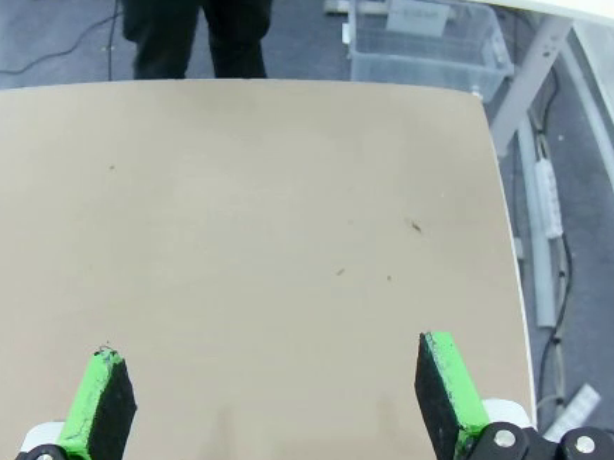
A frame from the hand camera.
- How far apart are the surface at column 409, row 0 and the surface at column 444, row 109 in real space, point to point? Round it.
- Approx. 1.43 meters.
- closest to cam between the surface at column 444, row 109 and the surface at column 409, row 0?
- The surface at column 444, row 109.
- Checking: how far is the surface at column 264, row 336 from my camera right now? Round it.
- Approx. 0.32 meters.
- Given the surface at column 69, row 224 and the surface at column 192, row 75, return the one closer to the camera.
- The surface at column 69, row 224.
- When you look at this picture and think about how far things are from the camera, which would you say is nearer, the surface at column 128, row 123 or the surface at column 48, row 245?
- The surface at column 48, row 245.
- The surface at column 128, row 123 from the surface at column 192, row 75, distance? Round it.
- Approx. 1.24 meters.
